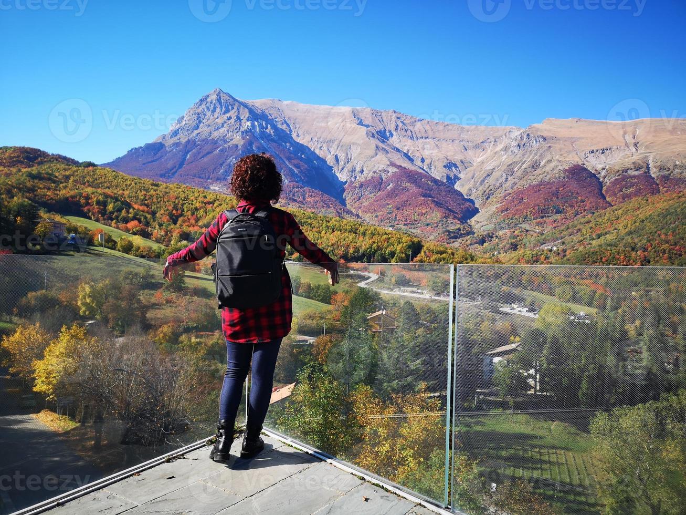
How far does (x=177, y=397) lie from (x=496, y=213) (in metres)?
64.3

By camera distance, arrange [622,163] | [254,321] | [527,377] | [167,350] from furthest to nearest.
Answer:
[622,163], [167,350], [254,321], [527,377]

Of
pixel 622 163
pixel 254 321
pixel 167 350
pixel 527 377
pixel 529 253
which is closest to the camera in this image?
pixel 527 377

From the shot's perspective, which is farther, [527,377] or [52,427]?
[52,427]

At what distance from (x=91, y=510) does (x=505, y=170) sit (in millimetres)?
84766

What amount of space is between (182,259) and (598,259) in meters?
38.3

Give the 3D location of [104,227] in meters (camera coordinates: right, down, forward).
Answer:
(-17.40, -2.20, 30.70)

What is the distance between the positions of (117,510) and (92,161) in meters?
49.0

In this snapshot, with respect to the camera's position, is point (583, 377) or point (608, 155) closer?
point (583, 377)

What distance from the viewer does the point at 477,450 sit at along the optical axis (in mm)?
1639

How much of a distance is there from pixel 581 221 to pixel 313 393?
174 feet

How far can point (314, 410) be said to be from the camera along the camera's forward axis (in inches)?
89.2

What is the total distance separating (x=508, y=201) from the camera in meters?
63.2

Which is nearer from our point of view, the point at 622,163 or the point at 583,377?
the point at 583,377

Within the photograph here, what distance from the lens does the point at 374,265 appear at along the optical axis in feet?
6.75

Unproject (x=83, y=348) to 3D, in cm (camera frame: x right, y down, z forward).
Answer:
(-121, 43, 197)

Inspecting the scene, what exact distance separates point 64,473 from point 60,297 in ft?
2.44

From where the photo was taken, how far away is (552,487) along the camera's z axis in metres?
1.47

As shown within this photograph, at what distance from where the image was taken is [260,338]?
6.01ft

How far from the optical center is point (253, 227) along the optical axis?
173 cm

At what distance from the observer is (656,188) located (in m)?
51.6

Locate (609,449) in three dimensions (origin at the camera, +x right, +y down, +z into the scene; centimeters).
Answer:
(88, 63, 139)

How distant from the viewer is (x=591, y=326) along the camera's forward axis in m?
1.44
